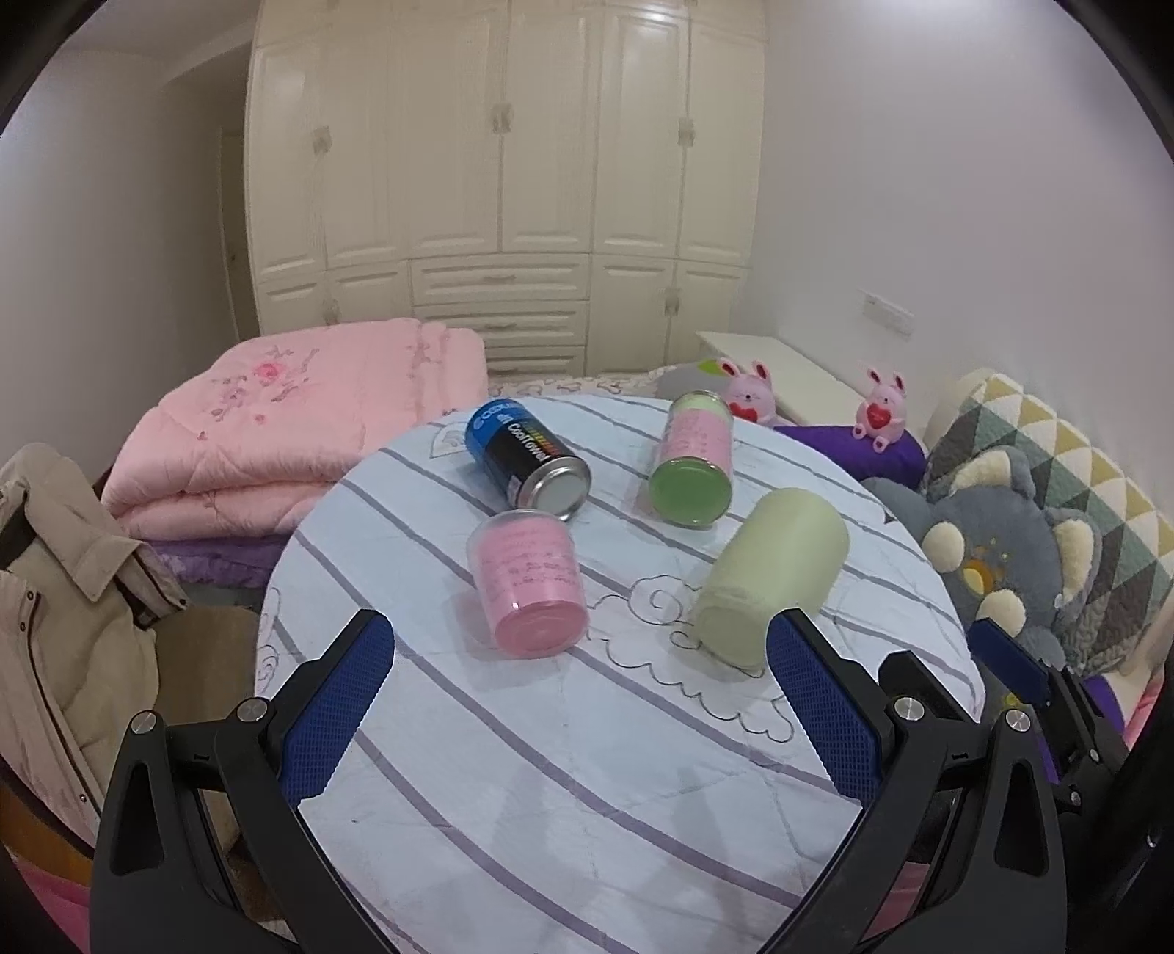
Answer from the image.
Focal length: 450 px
[request] Estimate the green-pink jar located at x=694, y=459's real width, not how big it looks in the image. Give it in centimeters. A rough figure will do.
[reply] The width of the green-pink jar located at x=694, y=459 is 6 centimeters.
[request] I'd like to know the width of the blue-black can located at x=526, y=459. Give it in centimeters. A rough figure will do.
[reply] The breadth of the blue-black can located at x=526, y=459 is about 6 centimeters.
[request] Please compare the folded pink quilt located at x=295, y=434 and the pink cup located at x=529, y=580 and say which is nearer to the camera.
[reply] Of the folded pink quilt located at x=295, y=434 and the pink cup located at x=529, y=580, the one in front from the camera's view is the pink cup.
[request] How far from the camera would you say the green-pink jar located at x=694, y=459 is? Give it in centimeters. A rough figure will do.
[reply] The photo places the green-pink jar located at x=694, y=459 at a depth of 32 centimeters.
